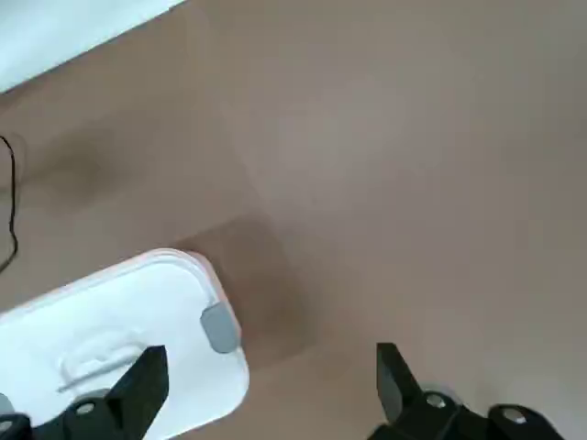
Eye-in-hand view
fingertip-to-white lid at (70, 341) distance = 0.427 m.
